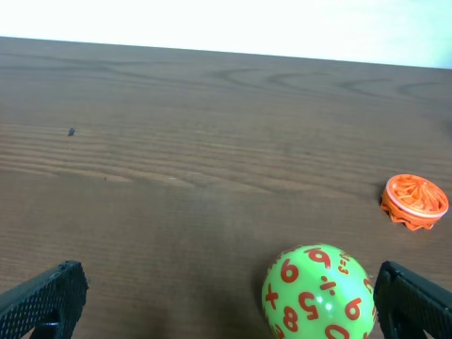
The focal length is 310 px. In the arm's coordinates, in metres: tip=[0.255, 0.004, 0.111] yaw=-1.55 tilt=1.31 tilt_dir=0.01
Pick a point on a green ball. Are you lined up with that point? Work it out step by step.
Green ball: pixel (317, 294)
Going straight down, the gripper lands: below the image
Gap right in the image ≈ 0.052 m
Gap up in the image ≈ 0.027 m
Image right, in the arm's axes = (cos(yaw), sin(yaw)) = (cos(-1.55), sin(-1.55)) = (0.021, -1.000)
Image up, in the arm's axes = (-sin(yaw), cos(yaw)) = (1.000, 0.021)
Move = gap right × image right + gap up × image up = 0.052 × (0.021, -1.000) + 0.027 × (1.000, 0.021) = (0.028, -0.051) m
New position = tip + move = (0.255, 0.004) + (0.028, -0.051) = (0.283, -0.047) m
Length of the move = √(0.028² + (-0.051)²) = 0.058 m
Lined up (within 0.02 m)? 0.058 ≥ 0.02, so no
